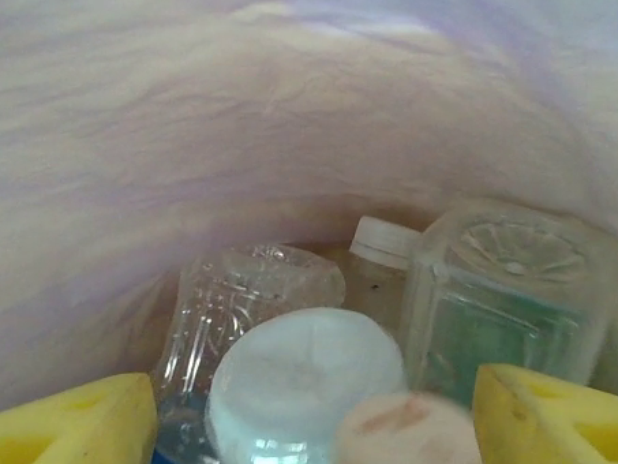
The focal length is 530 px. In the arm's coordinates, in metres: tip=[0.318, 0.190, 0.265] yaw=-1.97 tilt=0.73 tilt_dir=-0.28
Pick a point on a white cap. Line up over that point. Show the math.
White cap: pixel (384, 243)
Spot straight below the gripper: (330, 380)
Offset right in the picture ≈ 0.017 m
Offset up in the picture ≈ 0.050 m
Picture right, in the arm's axes = (cos(yaw), sin(yaw)) = (cos(-1.97), sin(-1.97)) = (-0.389, -0.921)
Picture up, in the arm's axes = (-sin(yaw), cos(yaw)) = (0.921, -0.389)
Move = offset right · picture right + offset up · picture up = 0.017 · (-0.389, -0.921) + 0.050 · (0.921, -0.389) = (0.039, -0.035) m
Target = tip + move = (0.318, 0.190) + (0.039, -0.035) = (0.357, 0.155) m
Length of the move = √(0.039² + (-0.035)²) = 0.052 m
Lined up already (within 0.02 m)? 0.052 ≥ 0.02, so no
